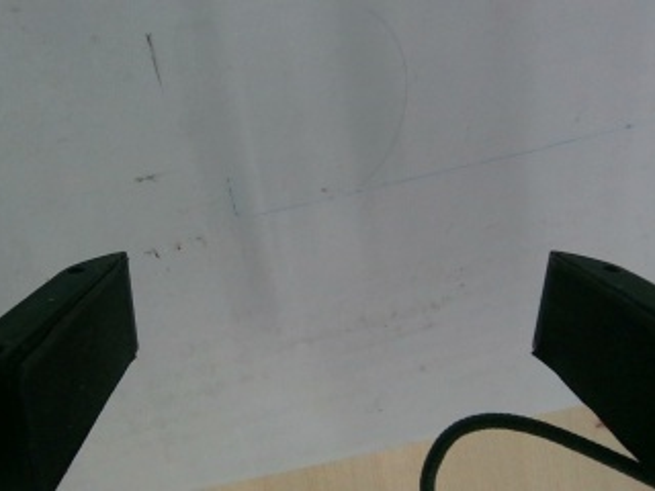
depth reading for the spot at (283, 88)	14.7 cm
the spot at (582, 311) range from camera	8.7 cm
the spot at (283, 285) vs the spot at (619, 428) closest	the spot at (619, 428)
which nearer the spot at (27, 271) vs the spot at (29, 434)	the spot at (29, 434)
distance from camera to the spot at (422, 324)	18.3 cm
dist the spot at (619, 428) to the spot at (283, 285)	11.3 cm
